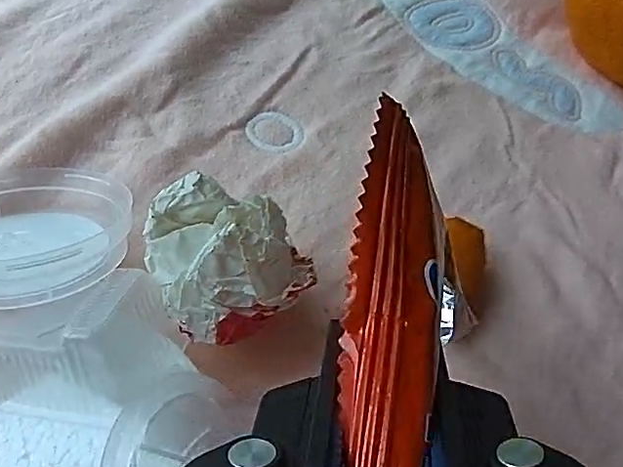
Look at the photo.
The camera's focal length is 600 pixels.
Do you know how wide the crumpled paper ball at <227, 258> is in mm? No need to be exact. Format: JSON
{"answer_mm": 47}
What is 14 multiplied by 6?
14 multiplied by 6 is 84.
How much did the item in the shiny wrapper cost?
I can't tell its price from the photo.
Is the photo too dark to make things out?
No, it's bright enough to see.
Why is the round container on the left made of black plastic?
It's actually clear plastic.
